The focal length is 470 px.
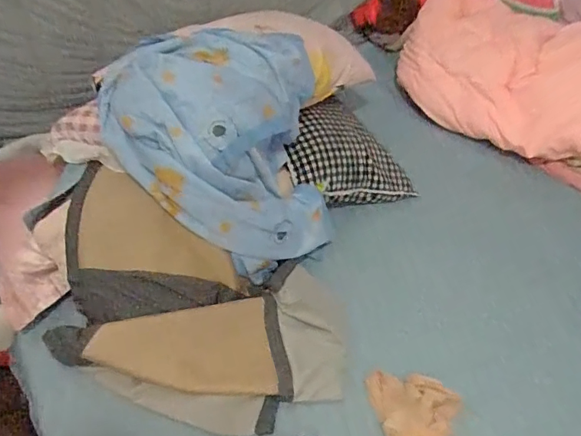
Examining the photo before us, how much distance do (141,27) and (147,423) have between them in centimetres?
115.8

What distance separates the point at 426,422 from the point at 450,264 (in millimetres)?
520

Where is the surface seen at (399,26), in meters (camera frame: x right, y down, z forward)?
(0.397, -0.703, 1.742)

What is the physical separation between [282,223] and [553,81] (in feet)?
3.236

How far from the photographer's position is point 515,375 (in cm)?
116.5

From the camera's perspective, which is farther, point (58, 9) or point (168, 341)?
point (58, 9)

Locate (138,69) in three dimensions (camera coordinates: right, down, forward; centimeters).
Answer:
(-30.9, -30.0, 94.0)

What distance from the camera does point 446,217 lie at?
1.338 m

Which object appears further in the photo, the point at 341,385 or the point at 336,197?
the point at 336,197

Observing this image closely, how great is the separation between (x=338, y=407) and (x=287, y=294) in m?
0.244

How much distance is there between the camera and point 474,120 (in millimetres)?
1528

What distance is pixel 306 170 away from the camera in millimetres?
1155

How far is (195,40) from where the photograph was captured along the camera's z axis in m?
1.015

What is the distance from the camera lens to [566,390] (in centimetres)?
111.2

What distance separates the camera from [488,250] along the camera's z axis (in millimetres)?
1305

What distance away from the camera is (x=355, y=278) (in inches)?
52.01

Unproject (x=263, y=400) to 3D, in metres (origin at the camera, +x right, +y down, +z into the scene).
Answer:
(-0.053, 0.348, 0.891)

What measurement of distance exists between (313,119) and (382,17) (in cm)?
74.9

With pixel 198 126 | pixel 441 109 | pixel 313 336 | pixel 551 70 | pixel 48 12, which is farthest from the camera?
pixel 441 109

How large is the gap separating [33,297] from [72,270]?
10.1 cm

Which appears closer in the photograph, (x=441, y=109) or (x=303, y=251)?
(x=303, y=251)

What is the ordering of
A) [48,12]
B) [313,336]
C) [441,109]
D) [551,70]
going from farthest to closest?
[441,109]
[551,70]
[48,12]
[313,336]

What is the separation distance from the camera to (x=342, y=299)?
1.315 m
